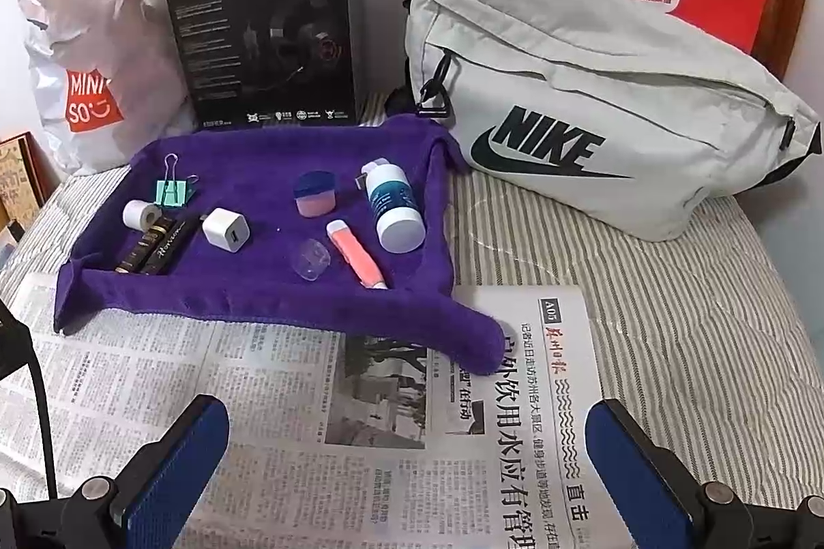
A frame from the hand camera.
[request] To blur out the part of the purple cloth at 245,170 for privacy, which half of the image can stay sharp, right or left?
(A) right
(B) left
[reply] (A) right
[request] Suppose the robot wants the purple cloth at 245,170 dead centre in its view. Should it rotate the camera right or left?
(A) left
(B) right
[reply] (A) left
